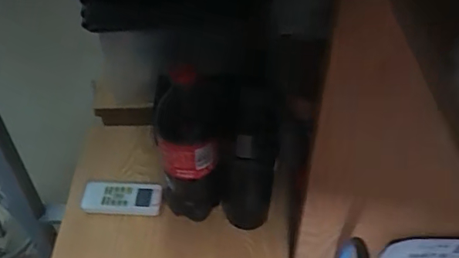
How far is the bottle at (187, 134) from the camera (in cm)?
70.8
